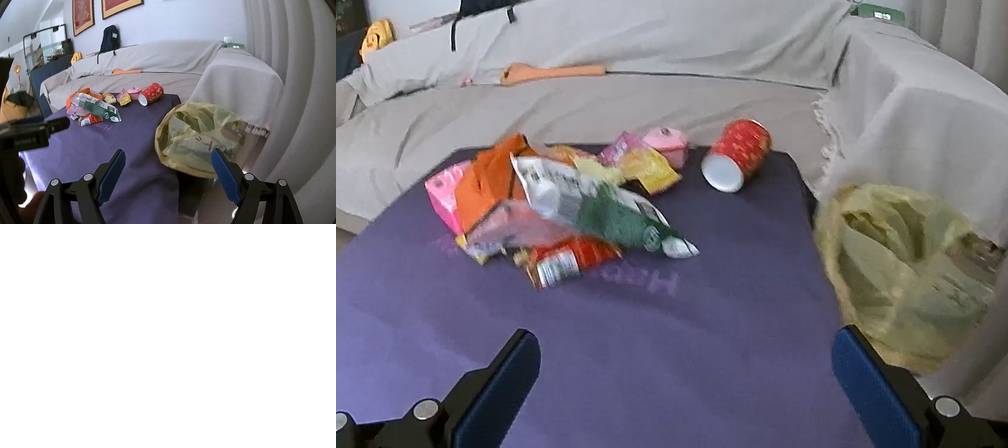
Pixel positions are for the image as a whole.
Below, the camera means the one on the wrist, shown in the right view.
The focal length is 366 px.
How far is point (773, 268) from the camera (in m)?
0.319
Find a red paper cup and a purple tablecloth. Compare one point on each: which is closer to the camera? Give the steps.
Red paper cup: pixel (739, 147), depth: about 41.6 cm
Purple tablecloth: pixel (628, 390), depth: about 22.5 cm
Depths: 22.5 < 41.6
Closer: purple tablecloth
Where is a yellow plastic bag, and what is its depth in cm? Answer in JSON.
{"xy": [901, 265], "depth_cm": 31.9}
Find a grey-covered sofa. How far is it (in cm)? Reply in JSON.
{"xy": [664, 57], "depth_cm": 100.2}
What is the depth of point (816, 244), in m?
0.352
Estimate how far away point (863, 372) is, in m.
0.086
